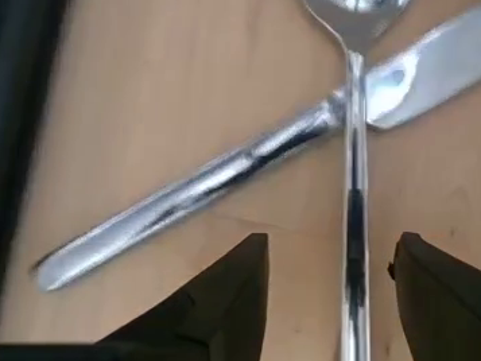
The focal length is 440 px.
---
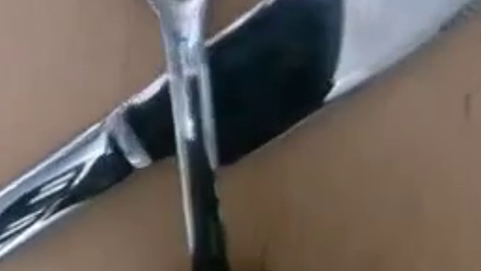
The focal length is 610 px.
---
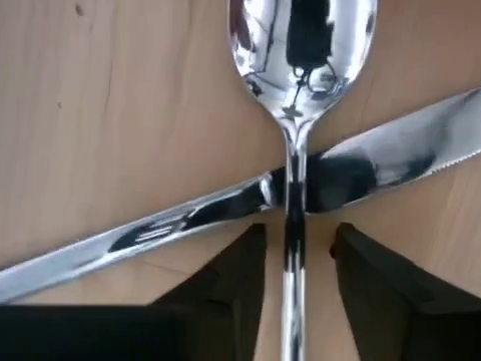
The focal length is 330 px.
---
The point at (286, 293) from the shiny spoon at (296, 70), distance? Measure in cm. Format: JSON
{"answer_cm": 6.8}
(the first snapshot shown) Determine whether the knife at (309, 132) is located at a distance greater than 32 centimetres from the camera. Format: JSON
{"answer": false}
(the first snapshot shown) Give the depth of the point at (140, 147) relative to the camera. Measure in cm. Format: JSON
{"answer_cm": 15.3}
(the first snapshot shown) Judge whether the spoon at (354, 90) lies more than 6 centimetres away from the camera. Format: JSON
{"answer": true}
